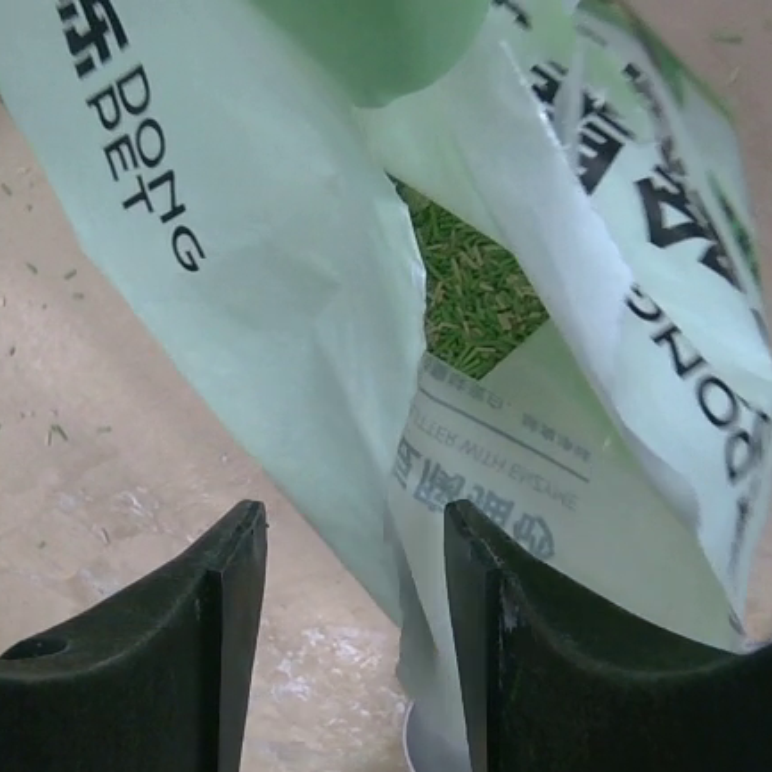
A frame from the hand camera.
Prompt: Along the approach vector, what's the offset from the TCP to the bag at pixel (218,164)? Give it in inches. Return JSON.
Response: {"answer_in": 0.8}

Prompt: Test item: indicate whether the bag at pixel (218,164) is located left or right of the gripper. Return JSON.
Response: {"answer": "left"}

